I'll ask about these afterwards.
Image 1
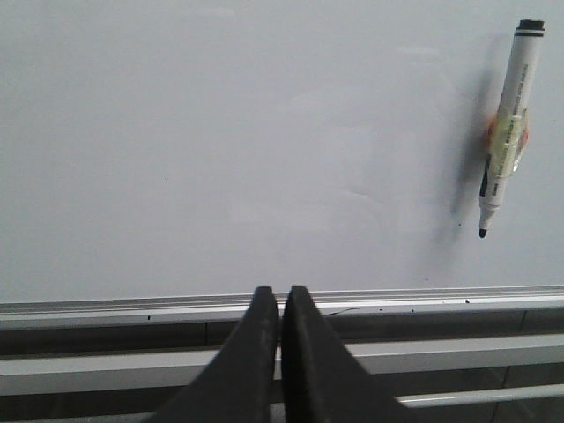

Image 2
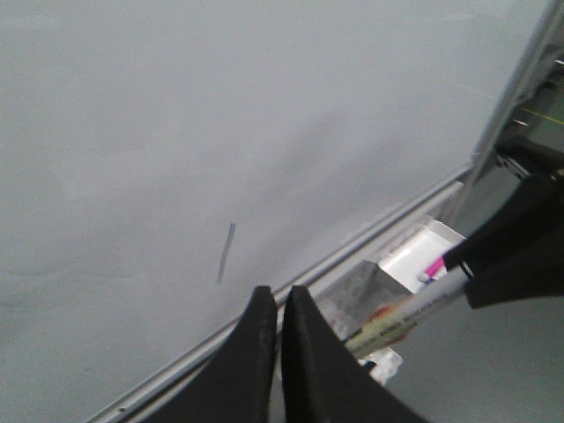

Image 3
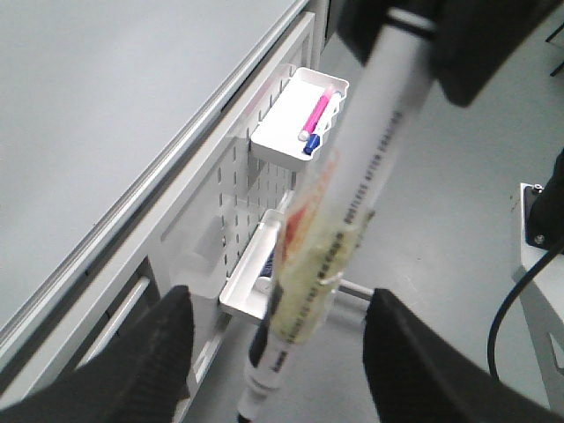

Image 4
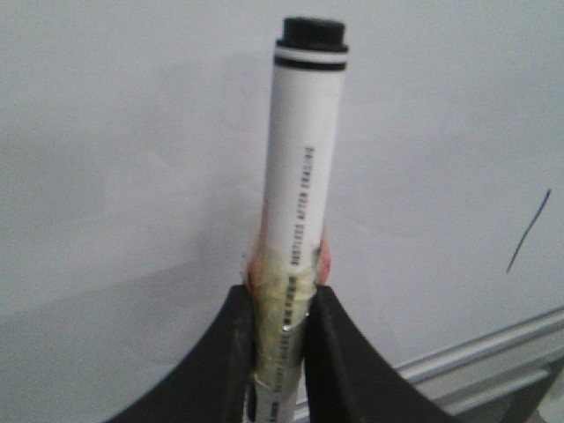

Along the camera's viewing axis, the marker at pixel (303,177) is eighty-one millimetres out.
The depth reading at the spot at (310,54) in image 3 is seven hundred nine millimetres.
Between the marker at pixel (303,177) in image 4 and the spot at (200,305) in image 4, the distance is one hundred nine millimetres.
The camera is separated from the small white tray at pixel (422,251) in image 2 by seven hundred twenty-five millimetres.
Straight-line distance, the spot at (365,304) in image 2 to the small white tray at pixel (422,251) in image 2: one hundred thirty millimetres.
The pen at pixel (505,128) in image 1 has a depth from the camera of two hundred sixty-four millimetres.
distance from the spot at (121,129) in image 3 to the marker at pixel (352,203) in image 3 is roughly two hundred seventeen millimetres
